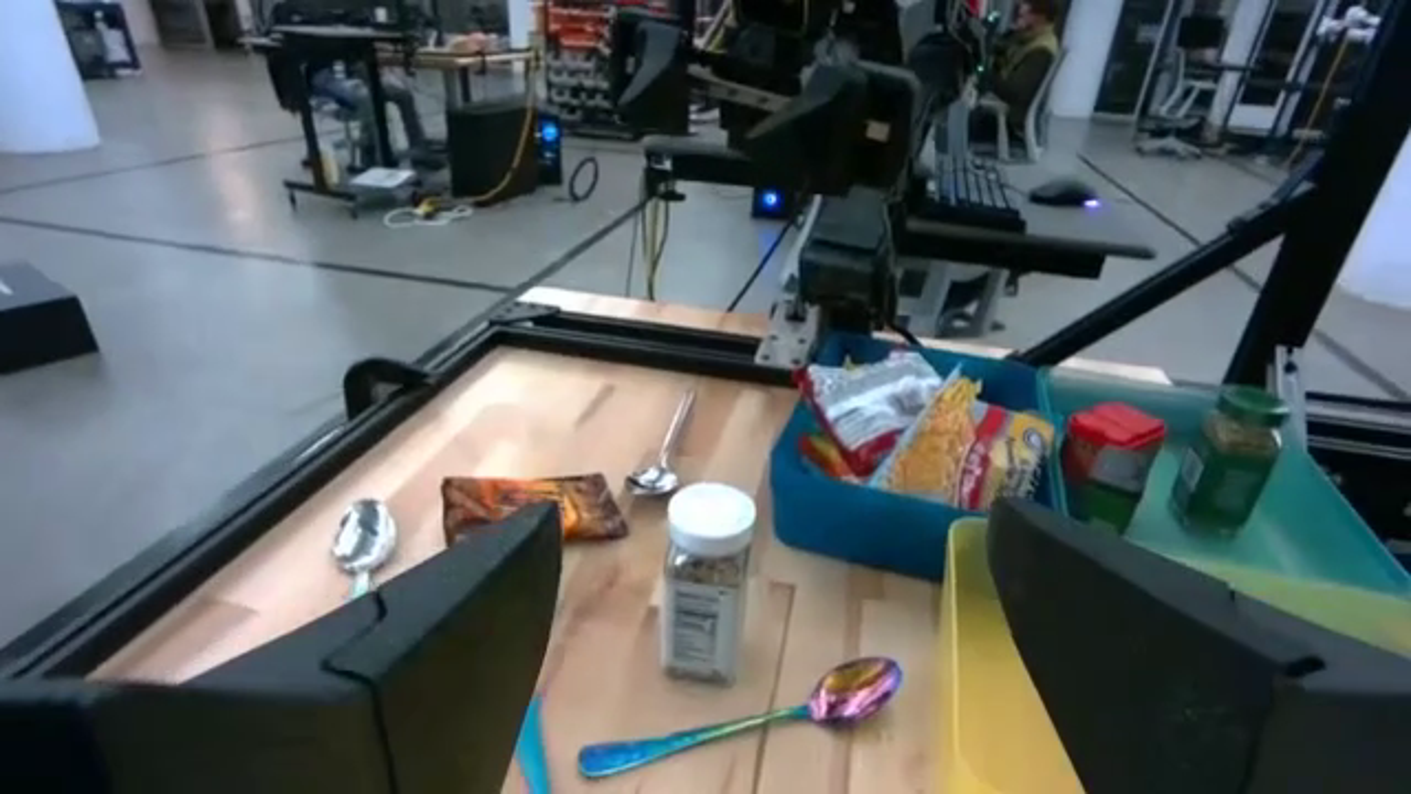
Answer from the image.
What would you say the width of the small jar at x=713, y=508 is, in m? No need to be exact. Roughly 0.04 meters
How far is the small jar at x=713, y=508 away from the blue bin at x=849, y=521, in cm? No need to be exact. Roughly 15 centimeters
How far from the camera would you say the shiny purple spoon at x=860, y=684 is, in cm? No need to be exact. Roughly 38 centimeters
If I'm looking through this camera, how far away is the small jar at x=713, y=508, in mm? Roughly 362 millimeters
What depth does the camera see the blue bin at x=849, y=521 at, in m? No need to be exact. Roughly 0.47 meters
